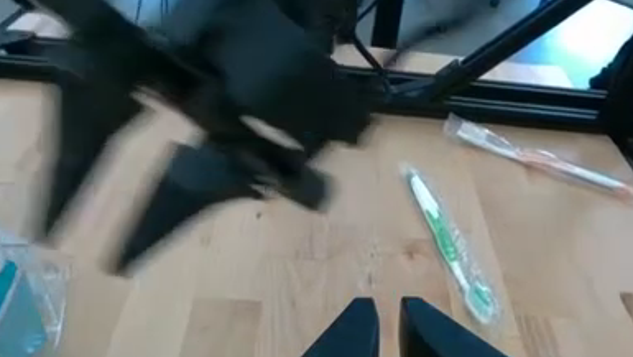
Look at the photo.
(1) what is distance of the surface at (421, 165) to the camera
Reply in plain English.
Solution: I'd estimate 52.7 cm.
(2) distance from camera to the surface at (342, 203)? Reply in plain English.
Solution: About 47.2 cm from the camera.
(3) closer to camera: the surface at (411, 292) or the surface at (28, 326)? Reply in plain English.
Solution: The surface at (28, 326) is in front.
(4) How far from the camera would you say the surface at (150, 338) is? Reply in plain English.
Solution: 34.4 cm or so.
